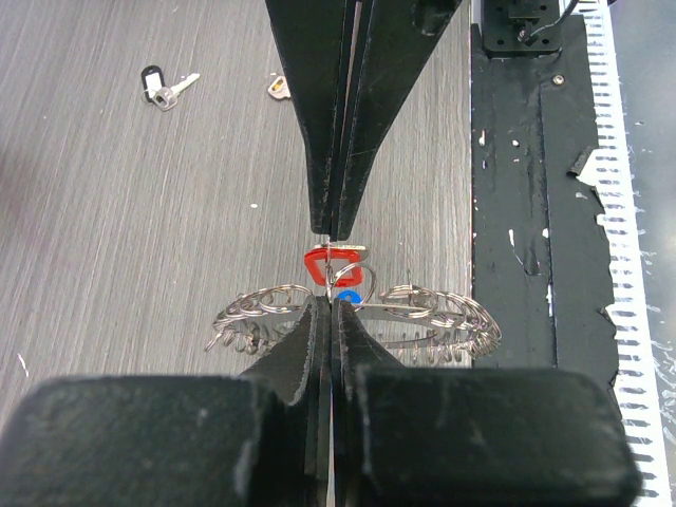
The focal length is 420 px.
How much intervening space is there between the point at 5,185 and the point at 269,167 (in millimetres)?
269

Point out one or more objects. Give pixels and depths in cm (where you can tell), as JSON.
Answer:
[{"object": "yellow-headed key", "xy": [278, 88], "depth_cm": 40.3}, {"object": "blue key", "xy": [350, 299]}, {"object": "black-headed key", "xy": [161, 90], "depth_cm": 41.8}, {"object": "red key", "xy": [336, 266], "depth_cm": 16.2}]

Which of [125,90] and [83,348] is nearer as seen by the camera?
[83,348]

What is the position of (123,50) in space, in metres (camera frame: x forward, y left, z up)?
(0.444, 0.234, 0.223)

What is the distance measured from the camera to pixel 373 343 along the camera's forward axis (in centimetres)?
9.9

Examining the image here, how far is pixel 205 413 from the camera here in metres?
0.03

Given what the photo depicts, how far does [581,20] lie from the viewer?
0.39 meters

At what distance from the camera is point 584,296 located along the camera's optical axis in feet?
1.04

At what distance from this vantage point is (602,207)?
1.099 feet

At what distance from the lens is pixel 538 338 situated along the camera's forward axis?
0.31 meters

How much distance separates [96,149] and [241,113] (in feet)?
0.49

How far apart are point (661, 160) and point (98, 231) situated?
49.6 centimetres

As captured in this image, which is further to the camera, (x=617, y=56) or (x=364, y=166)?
(x=617, y=56)

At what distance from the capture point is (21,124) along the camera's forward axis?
1.405 ft

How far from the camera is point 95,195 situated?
1.287 ft

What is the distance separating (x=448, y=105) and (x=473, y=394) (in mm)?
390

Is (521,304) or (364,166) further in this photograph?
(521,304)

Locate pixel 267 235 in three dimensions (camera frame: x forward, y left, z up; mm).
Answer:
(361, 62, 18)
